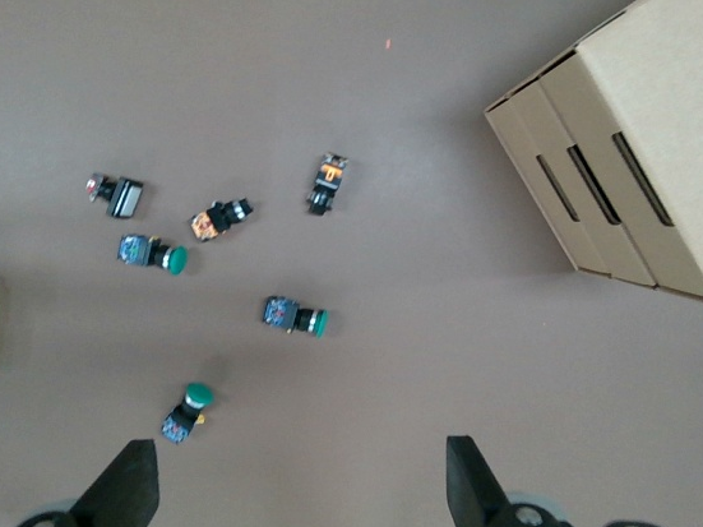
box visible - yep
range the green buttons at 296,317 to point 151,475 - 48.8 cm
